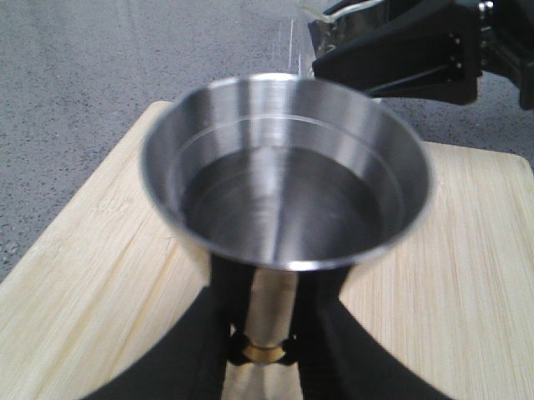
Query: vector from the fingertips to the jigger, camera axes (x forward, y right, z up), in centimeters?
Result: (-2.7, 0.4, 3.5)
